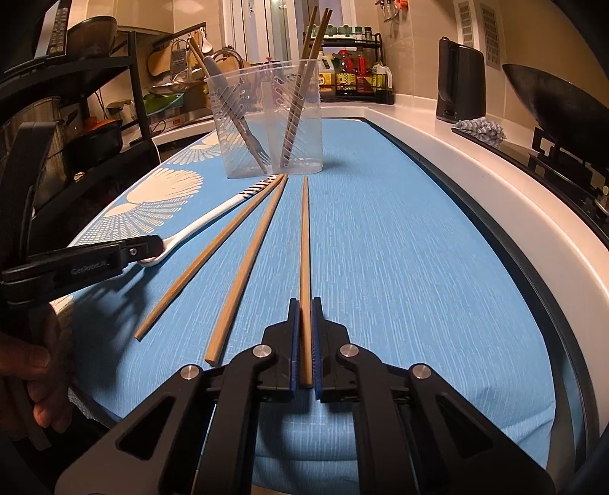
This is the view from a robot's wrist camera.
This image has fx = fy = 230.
What is the distance between the camera and the blue cloth at x=400, y=266 in centimeters?
15.5 centimeters
Is the white spoon at x=209, y=217 less than 10 centimeters out from the lens?
No
Straight-line distance, the spot at x=316, y=331 to the spot at x=435, y=338 in centimeters?
7.1 centimeters
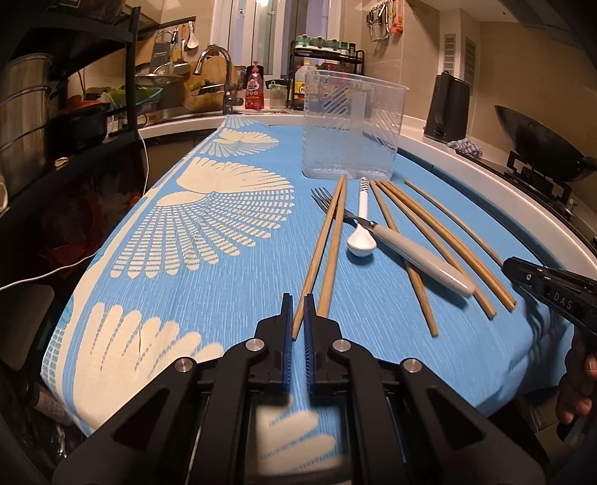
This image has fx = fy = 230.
What is the distance between the camera and the spot at x=349, y=88 in centimeters?
24.5 centimeters
Is the spot at x=319, y=369 less than 10 centimeters out from the lens?
Yes
Straight-line distance, the spot at x=349, y=88 to the spot at x=341, y=188 in centimeters?
13.8 centimeters
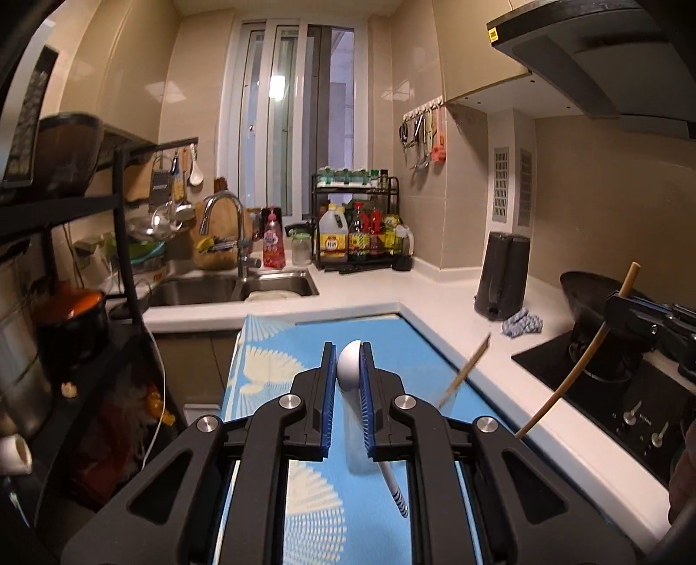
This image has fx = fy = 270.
What is the distance between the camera and the spot at x=299, y=287 in centimeters?
110.3 centimeters
Is the blue mat at x=404, y=334 less than 200 centimeters out from the lens?
Yes
Straight-line distance, the spot at x=204, y=133 to the blue mat at x=404, y=334 in centimeters?
122.1 centimeters
